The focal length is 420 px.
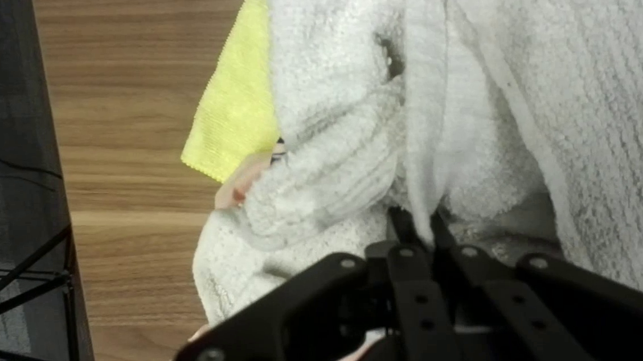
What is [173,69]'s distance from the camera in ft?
0.855

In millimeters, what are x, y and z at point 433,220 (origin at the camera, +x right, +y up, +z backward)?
(41, -15, -150)

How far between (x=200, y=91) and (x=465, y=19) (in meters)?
0.171

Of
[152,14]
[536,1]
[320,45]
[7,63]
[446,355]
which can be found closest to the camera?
[446,355]

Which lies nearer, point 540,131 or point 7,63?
point 540,131

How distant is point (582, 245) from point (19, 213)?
59.38 inches

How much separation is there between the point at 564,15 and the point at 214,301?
19.7 cm

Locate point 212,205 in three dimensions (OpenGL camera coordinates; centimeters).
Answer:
(-7.0, -1.6, -27.1)

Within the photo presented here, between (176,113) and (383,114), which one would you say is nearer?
(383,114)

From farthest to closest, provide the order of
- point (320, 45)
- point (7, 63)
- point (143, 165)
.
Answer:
1. point (7, 63)
2. point (143, 165)
3. point (320, 45)

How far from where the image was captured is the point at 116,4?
0.263 meters

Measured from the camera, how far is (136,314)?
0.992ft

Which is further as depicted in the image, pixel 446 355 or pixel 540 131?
pixel 540 131

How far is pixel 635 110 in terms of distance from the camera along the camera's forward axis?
0.127 meters

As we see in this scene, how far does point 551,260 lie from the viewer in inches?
4.61

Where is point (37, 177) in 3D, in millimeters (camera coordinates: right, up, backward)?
(-814, 10, -1237)

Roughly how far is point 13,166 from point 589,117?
1489 millimetres

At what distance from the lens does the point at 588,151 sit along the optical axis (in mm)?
132

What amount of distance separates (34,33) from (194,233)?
1.197m

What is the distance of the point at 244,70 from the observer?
23.9 cm

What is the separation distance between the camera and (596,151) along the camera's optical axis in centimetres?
13.2

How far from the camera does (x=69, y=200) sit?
29.9cm

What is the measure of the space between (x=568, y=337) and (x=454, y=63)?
95 millimetres
